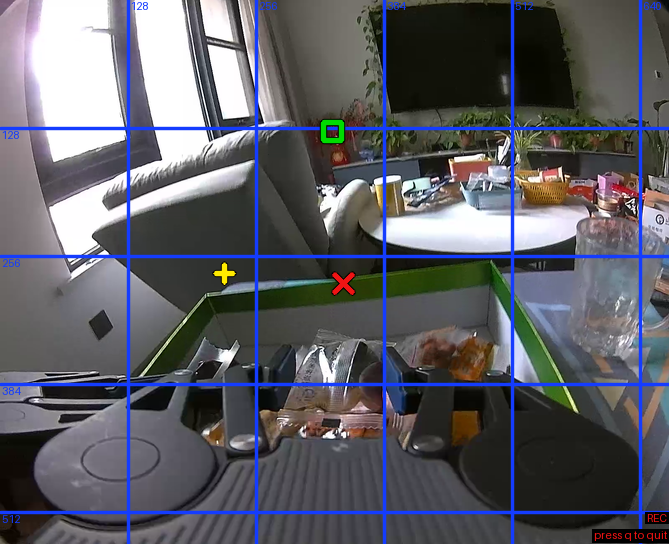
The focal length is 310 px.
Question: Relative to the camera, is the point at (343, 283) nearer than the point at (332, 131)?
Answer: yes

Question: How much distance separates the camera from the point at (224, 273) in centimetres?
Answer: 69.5 cm

